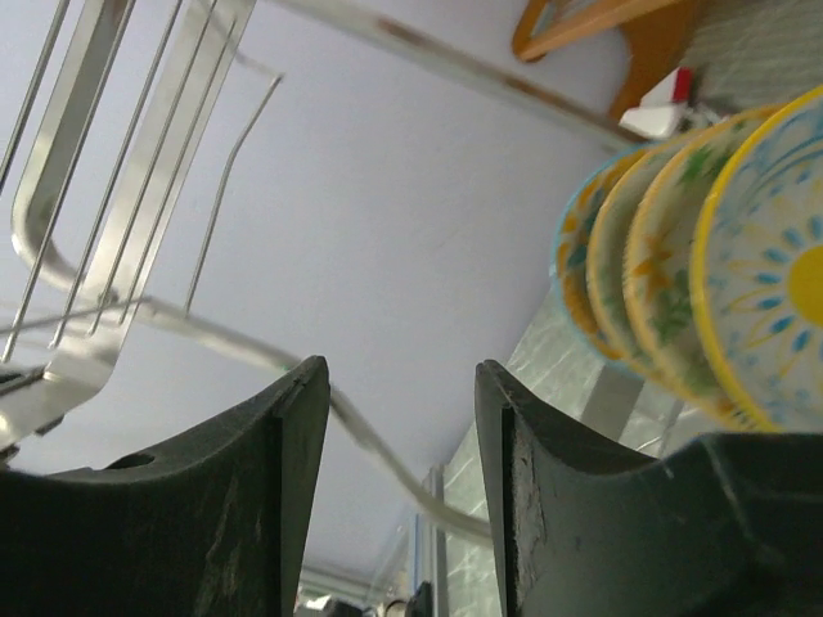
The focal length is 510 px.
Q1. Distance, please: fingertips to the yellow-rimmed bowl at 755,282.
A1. 11.6cm.

